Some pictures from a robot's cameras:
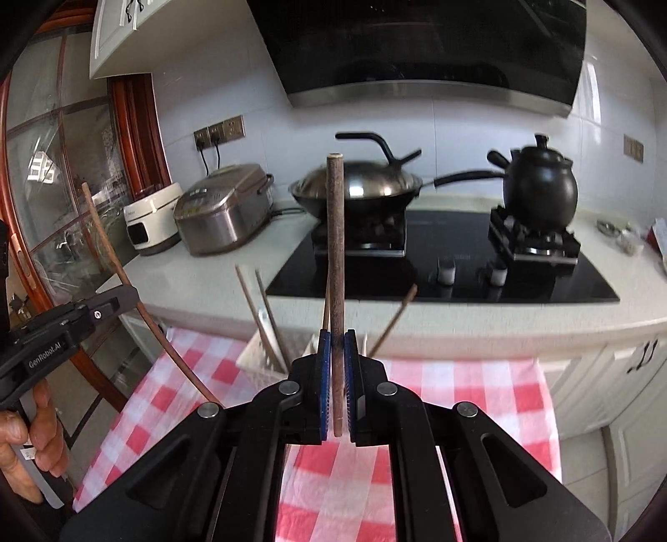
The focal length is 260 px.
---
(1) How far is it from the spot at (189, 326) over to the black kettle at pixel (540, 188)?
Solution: 89.0 centimeters
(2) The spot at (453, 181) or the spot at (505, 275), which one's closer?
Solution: The spot at (505, 275) is closer.
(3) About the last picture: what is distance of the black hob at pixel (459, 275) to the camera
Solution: Its depth is about 46.1 centimeters.
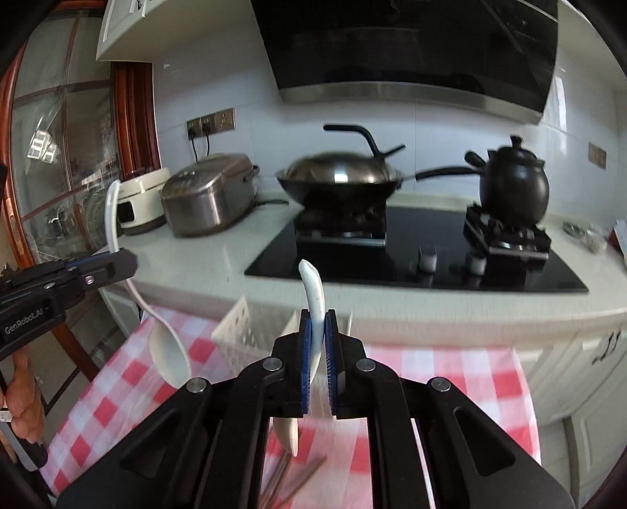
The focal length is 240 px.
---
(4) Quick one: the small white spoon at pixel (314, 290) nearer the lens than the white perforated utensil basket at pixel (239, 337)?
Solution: yep
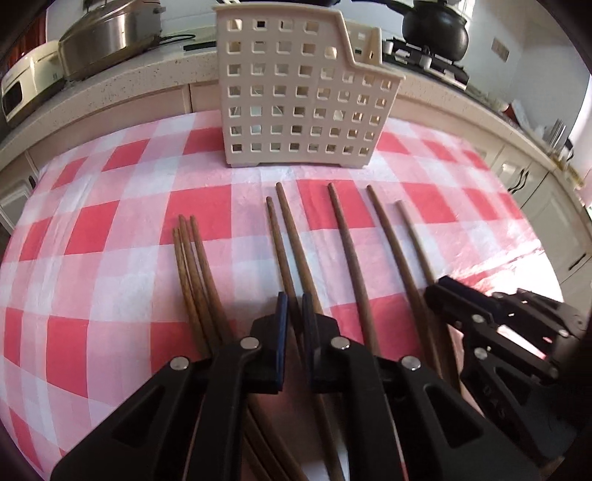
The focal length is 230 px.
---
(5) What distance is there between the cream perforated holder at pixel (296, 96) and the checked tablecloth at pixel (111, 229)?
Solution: I'd say 18.8 centimeters.
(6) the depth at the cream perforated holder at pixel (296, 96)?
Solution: 14.9 centimeters.
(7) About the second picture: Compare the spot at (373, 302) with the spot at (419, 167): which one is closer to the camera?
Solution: The spot at (373, 302) is nearer.
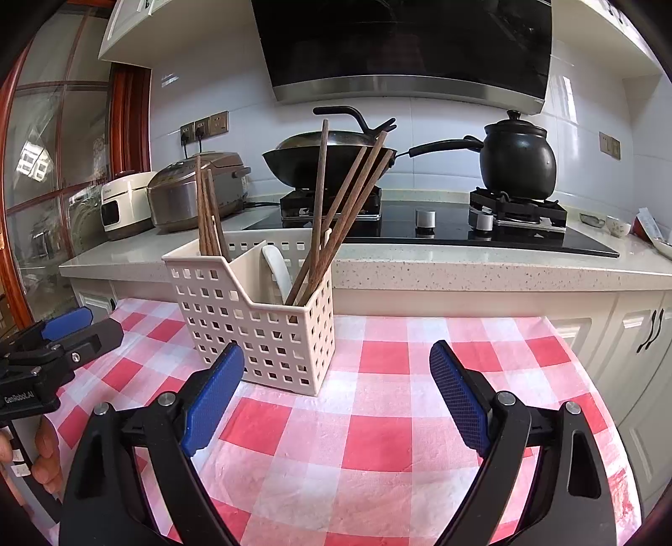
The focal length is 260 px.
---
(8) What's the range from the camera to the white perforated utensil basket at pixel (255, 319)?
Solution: The camera is 21.0 centimeters from the white perforated utensil basket at pixel (255, 319).
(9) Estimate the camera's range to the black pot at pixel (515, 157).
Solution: Its depth is about 42.9 centimeters.
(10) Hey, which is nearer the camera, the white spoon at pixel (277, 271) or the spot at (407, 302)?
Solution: the white spoon at pixel (277, 271)
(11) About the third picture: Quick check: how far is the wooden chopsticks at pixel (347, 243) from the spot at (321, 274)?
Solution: Looks like 3.2 centimeters.
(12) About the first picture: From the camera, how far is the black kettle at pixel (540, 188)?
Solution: Depth: 40.4 centimeters.
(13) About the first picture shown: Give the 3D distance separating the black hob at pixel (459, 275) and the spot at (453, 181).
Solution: They're about 21.4 centimeters apart.
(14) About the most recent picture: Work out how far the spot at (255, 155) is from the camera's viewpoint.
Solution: The spot at (255, 155) sits about 86.5 centimeters away.
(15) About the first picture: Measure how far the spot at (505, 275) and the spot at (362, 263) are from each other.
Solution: 29.8 centimeters
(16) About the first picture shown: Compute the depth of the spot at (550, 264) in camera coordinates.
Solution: 44.4 centimeters from the camera.
